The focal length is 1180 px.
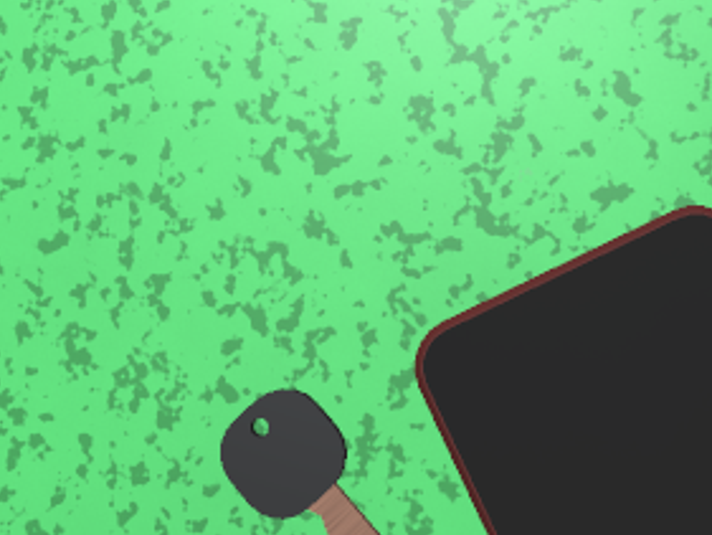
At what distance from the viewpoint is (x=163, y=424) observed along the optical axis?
265 mm

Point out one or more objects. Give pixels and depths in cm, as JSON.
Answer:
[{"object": "key", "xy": [307, 480], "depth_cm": 25.6}, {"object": "phone", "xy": [685, 505], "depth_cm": 24.0}]

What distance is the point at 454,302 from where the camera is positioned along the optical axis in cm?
25.7

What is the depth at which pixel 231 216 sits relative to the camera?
0.265m

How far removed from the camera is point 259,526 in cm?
26.1
